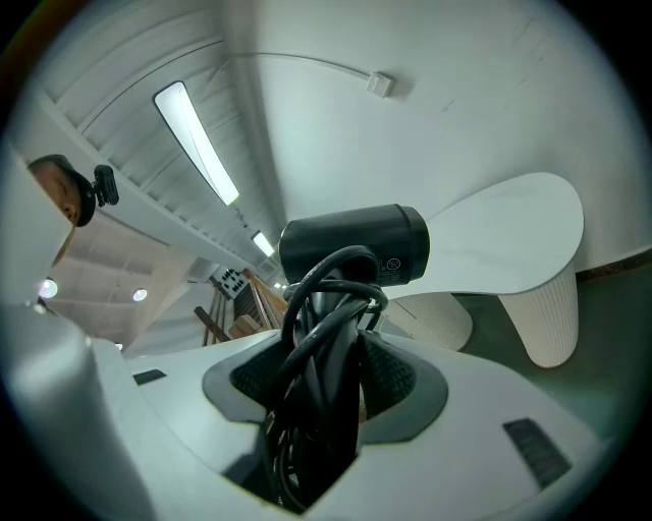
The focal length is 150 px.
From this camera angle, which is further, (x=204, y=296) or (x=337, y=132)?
(x=204, y=296)

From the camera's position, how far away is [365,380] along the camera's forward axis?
0.293 feet

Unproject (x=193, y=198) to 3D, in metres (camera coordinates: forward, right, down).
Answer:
(1.301, -1.449, -0.649)

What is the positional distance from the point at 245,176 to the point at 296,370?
2231mm

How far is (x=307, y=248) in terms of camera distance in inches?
4.99

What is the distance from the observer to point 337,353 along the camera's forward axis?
9.0 centimetres

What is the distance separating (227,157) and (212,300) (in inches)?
163.50

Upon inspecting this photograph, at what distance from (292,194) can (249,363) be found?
1.97 m

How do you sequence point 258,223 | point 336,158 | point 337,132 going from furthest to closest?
point 258,223 > point 336,158 > point 337,132

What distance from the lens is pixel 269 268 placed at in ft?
15.12

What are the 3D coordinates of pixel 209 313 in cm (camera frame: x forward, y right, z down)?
(318.8, -292.7, 139.6)

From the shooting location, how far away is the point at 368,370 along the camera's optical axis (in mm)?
89

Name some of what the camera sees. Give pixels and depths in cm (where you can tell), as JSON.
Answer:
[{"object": "hair dryer", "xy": [357, 239], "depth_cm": 12.1}, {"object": "black cord", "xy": [321, 337]}]

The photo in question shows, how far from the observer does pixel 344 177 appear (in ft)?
3.37

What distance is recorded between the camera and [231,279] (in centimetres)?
524.2

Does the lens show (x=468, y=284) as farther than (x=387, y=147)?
No

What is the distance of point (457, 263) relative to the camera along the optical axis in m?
0.38

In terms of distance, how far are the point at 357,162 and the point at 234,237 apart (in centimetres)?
241.5
